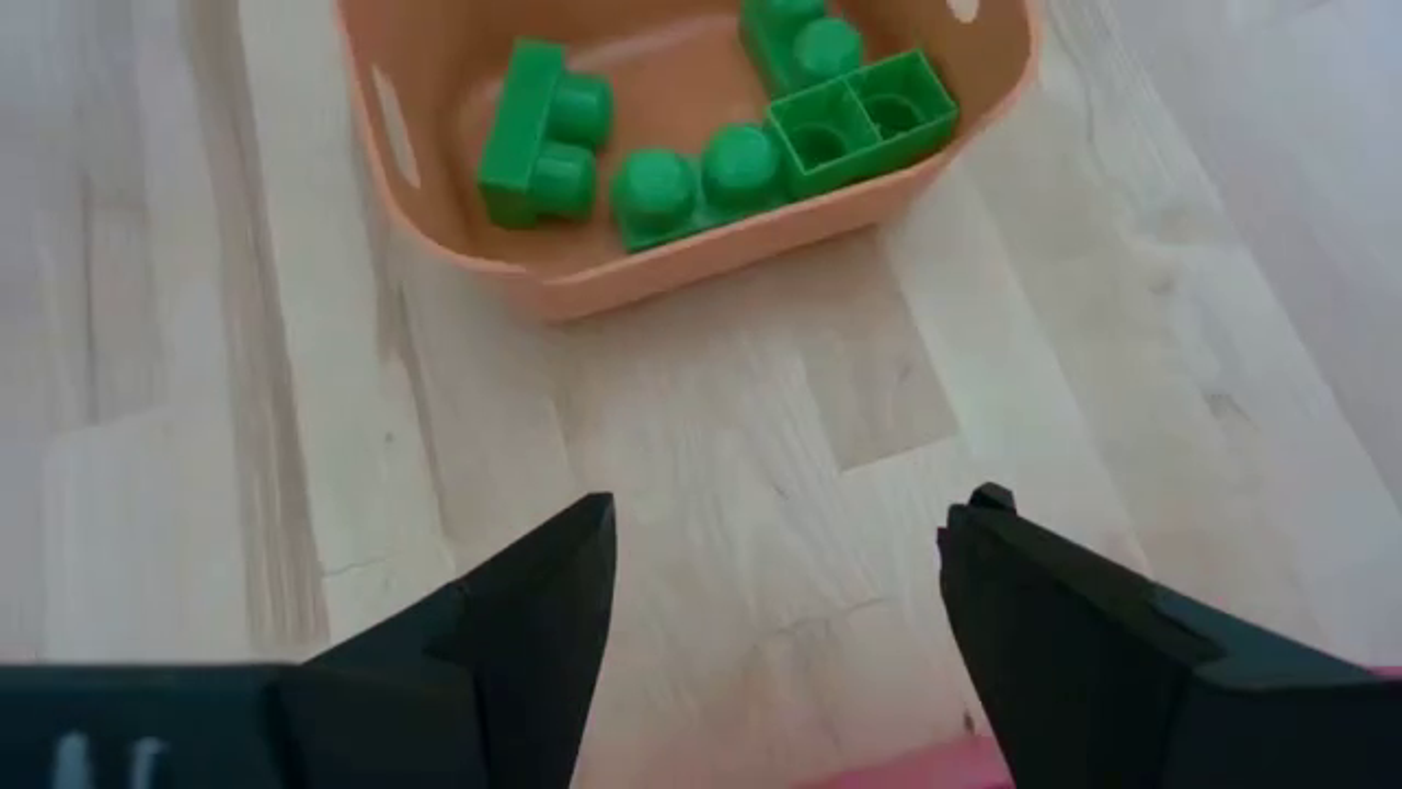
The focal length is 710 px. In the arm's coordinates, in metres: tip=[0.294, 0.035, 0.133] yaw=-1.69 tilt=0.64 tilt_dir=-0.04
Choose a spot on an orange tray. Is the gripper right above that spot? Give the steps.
Orange tray: at (426, 44)
Where the gripper would land: (757, 565)
Offset right in the picture ~ -0.116 m
Offset up in the picture ~ 0.179 m
Picture right, in the arm's axes = (cos(yaw), sin(yaw)) = (cos(-1.69), sin(-1.69)) = (-0.119, -0.993)
Picture up, in the arm's axes = (-sin(yaw), cos(yaw)) = (0.993, -0.119)
Move = offset right * picture right + offset up * picture up = -0.116 * (-0.119, -0.993) + 0.179 * (0.993, -0.119) = (0.192, 0.094) m
Target = tip + move = (0.294, 0.035) + (0.192, 0.094) = (0.486, 0.129) m
Length of the move = sqrt(0.192**2 + 0.094**2) = 0.214 m
Lined up (within 0.02 m)? 0.214 >= 0.02, so no
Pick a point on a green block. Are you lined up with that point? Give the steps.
Green block: at (537, 167)
Where the gripper would land: (757, 565)
Offset right in the picture ~ -0.077 m
Offset up in the picture ~ 0.139 m
Picture right, in the arm's axes = (cos(yaw), sin(yaw)) = (cos(-1.69), sin(-1.69)) = (-0.119, -0.993)
Picture up, in the arm's axes = (-sin(yaw), cos(yaw)) = (0.993, -0.119)
Move = offset right * picture right + offset up * picture up = -0.077 * (-0.119, -0.993) + 0.139 * (0.993, -0.119) = (0.147, 0.060) m
Target = tip + move = (0.294, 0.035) + (0.147, 0.060) = (0.441, 0.095) m
Length of the move = sqrt(0.147**2 + 0.060**2) = 0.159 m
Lined up (within 0.02 m)? 0.159 >= 0.02, so no
